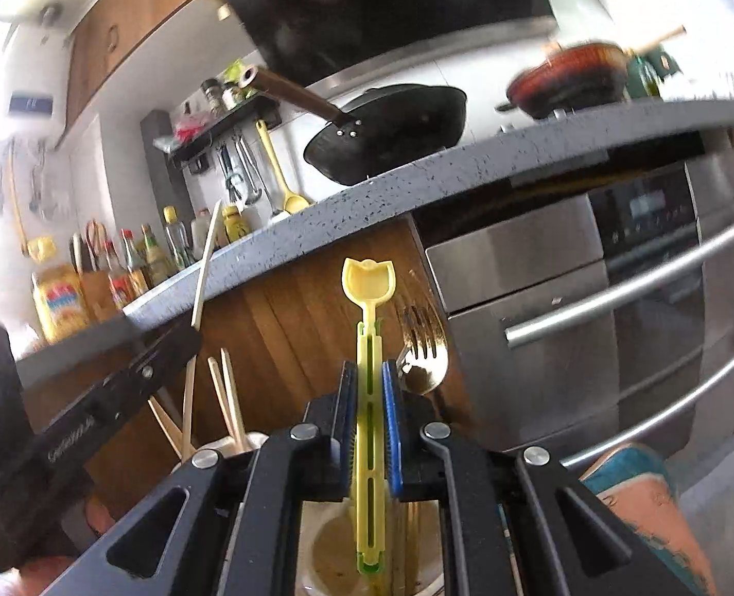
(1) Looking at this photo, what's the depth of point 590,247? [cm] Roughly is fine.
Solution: approximately 29 centimeters
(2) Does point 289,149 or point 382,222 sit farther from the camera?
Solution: point 289,149
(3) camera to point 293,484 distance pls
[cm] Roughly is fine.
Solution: approximately 6 centimeters
